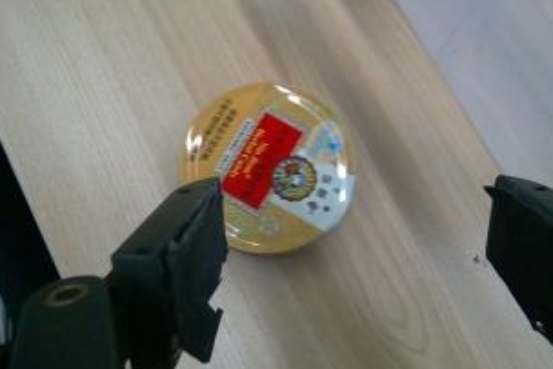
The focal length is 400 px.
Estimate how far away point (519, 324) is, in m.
0.172
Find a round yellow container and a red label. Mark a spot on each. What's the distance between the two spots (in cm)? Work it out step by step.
Round yellow container: pixel (268, 140), depth: about 15.8 cm
Red label: pixel (248, 182), depth: about 15.4 cm
Gap in the image plane: about 1.8 cm
Depth gap = 15.8 - 15.4 = 0.4 cm
Distance = sqrt(gap in the image plane^2 + depth gap^2) = sqrt(1.8^2 + 0.4^2) = 1.8 cm
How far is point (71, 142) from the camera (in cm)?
17.7
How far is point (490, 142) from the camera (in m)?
0.188
